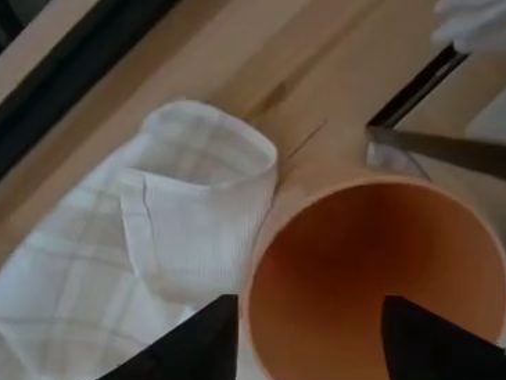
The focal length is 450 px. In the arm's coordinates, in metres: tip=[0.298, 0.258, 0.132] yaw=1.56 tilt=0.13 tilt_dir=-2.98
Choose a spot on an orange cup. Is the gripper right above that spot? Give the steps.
Orange cup: pixel (327, 253)
Going straight down, the gripper lands at: (303, 228)
Gap right in the picture ≈ 0.012 m
Gap up in the picture ≈ -0.012 m
Picture right, in the arm's axes = (cos(yaw), sin(yaw)) = (cos(1.56), sin(1.56)) = (0.011, 1.000)
Picture up, in the arm's axes = (-sin(yaw), cos(yaw)) = (-1.000, 0.011)
Move = gap right · picture right + gap up · picture up = 0.012 · (0.011, 1.000) + (-0.012) · (-1.000, 0.011) = (0.012, 0.012) m
New position = tip + move = (0.298, 0.258) + (0.012, 0.012) = (0.310, 0.270) m
Length of the move = √(0.012² + 0.012²) = 0.017 m
Lined up (within 0.02 m)? 0.017 < 0.02, so yes
